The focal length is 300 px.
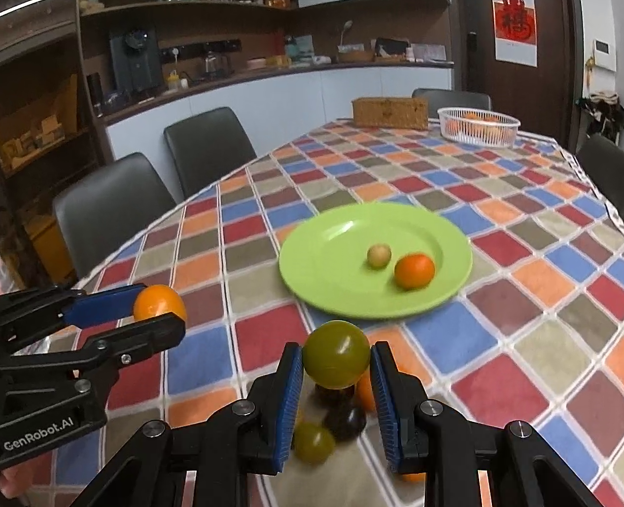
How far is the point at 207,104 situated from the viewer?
1.166 m

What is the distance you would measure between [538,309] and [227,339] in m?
0.319

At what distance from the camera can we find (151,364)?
264 millimetres

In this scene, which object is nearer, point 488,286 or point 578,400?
point 578,400

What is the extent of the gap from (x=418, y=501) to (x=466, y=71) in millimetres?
2462

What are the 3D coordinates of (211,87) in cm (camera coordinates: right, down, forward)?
(-45.7, -73.7, 116.0)

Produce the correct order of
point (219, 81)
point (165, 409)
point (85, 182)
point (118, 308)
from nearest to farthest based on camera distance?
1. point (118, 308)
2. point (165, 409)
3. point (85, 182)
4. point (219, 81)

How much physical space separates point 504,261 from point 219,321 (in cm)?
33.7

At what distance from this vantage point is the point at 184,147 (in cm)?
104.1

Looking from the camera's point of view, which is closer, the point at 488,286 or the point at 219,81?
the point at 488,286

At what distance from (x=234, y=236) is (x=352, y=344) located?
365mm

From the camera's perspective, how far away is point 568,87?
1.374 metres

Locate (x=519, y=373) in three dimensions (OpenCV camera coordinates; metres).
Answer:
(0.172, 0.099, 0.196)

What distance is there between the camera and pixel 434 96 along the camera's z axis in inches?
44.28

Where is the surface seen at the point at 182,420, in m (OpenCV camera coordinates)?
(-0.112, 0.137, 0.210)

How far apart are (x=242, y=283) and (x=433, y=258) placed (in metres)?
0.225

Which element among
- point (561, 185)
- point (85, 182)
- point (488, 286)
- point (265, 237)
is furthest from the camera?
point (85, 182)

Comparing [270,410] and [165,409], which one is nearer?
[270,410]

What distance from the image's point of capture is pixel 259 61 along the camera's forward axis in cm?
164.3

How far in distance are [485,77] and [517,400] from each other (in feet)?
7.900

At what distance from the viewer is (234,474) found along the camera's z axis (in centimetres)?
5.0

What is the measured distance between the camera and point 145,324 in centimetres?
12.2

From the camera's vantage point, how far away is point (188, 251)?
438 mm
